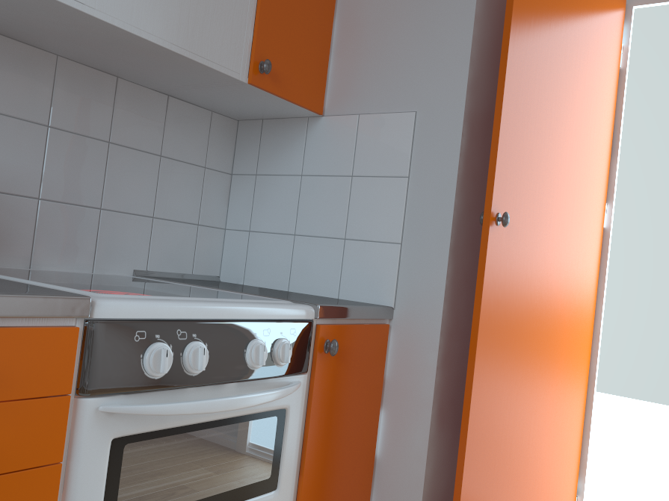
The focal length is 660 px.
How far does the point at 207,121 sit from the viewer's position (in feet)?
6.94

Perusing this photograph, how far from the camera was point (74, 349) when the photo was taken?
101 centimetres

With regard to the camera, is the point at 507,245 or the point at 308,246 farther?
the point at 308,246

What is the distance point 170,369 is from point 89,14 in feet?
2.47

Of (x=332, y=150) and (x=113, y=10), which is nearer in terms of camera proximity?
(x=113, y=10)

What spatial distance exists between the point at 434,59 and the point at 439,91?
10 cm

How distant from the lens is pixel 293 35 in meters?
1.87

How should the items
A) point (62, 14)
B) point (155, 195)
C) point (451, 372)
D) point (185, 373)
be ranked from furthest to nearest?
1. point (155, 195)
2. point (451, 372)
3. point (62, 14)
4. point (185, 373)

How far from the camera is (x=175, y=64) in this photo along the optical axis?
164 cm

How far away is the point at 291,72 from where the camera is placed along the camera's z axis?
1879 mm

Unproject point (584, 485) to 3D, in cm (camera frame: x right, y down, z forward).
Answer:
(88, 83, 237)

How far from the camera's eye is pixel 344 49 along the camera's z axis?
2.01m

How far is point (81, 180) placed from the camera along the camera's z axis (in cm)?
175

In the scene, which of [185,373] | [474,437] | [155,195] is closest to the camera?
[185,373]

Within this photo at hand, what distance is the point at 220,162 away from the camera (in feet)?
7.14

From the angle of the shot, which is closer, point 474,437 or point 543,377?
point 474,437

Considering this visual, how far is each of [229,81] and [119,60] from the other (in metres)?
0.28

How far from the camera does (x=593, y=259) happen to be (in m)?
2.32

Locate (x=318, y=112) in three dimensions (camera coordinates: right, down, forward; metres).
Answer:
(-0.05, -0.42, 2.00)

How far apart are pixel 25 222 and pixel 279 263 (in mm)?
754

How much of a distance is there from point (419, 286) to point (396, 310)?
0.10 m

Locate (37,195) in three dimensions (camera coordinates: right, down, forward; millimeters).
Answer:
(-751, -138, 1649)

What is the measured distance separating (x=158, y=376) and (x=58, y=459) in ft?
0.66
